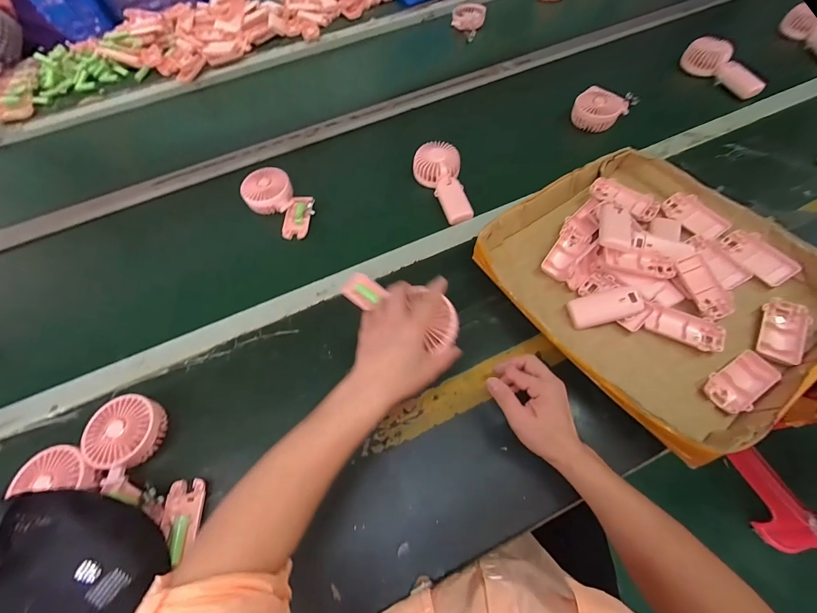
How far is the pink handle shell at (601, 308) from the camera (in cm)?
50.3
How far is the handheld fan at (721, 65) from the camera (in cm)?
75.0
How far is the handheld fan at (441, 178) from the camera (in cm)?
64.3
